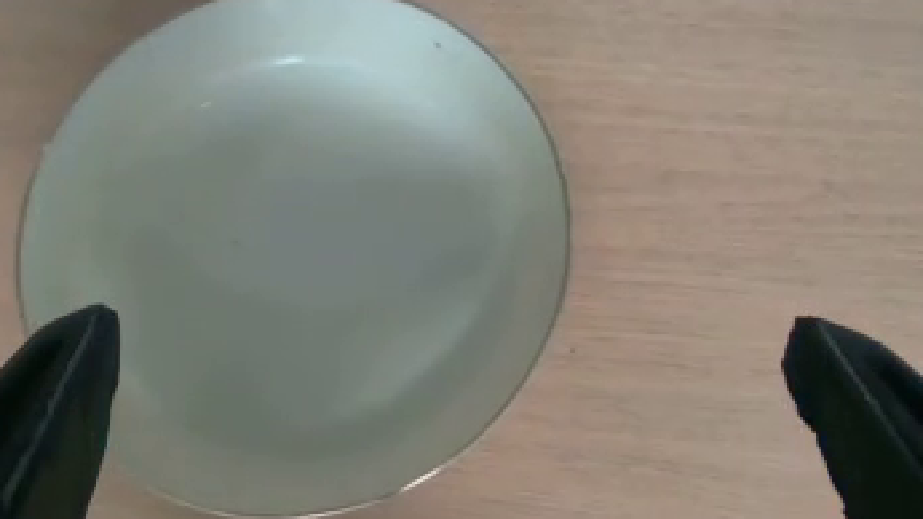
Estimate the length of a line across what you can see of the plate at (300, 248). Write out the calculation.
Real size ≈ 15.3 cm
Edge pixels: (161, 27), (439, 468)
Size in pixels = √((439 − 161)² + (468 − 27)²) = 521 px
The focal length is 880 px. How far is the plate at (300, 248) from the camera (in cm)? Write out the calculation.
Depth = focal length × real size ÷ size in pixels = 880 × 15.3 ÷ 521 = 25.8 cm
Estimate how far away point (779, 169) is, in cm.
25.9
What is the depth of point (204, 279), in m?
0.262
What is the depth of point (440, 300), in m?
0.257
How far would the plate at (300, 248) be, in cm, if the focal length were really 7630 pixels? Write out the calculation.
Depth = focal length × real size ÷ size in pixels = 7630 × 15.3 ÷ 521 = 224.1 cm
